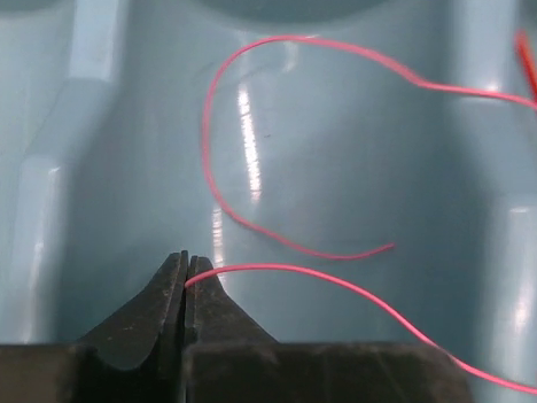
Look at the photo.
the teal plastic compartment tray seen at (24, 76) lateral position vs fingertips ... Left 71 mm
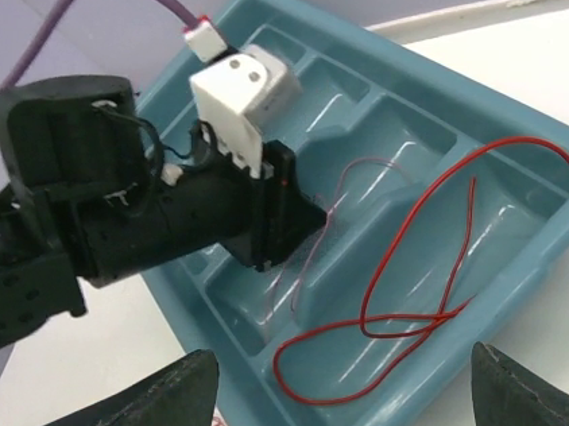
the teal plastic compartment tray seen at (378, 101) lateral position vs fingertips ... Right 23 mm
